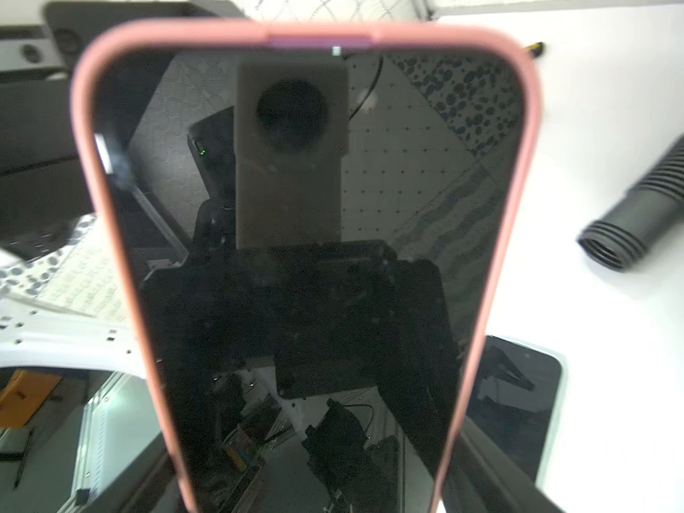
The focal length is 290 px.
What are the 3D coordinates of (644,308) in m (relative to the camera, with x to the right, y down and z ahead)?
(0.263, 0.042, 0.279)

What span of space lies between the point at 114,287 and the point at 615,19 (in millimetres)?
983

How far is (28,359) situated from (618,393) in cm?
58.9

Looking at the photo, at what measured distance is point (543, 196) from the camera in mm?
363

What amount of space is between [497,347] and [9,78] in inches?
15.17

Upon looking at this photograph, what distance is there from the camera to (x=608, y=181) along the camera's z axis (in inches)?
13.17

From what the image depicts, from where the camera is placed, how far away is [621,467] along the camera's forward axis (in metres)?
0.247

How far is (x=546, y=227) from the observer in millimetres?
347

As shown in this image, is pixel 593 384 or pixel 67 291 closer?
pixel 593 384

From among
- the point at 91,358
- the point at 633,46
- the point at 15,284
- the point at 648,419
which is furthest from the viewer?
the point at 15,284

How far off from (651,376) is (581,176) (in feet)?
0.649

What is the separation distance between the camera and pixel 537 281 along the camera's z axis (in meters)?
0.329

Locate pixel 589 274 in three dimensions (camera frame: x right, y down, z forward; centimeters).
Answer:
(24.1, 1.6, 30.9)

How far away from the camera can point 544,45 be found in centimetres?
45.1

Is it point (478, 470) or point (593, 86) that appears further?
point (593, 86)

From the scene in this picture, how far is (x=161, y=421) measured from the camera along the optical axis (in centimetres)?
6.6

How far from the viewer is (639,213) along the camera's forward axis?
27.4 cm
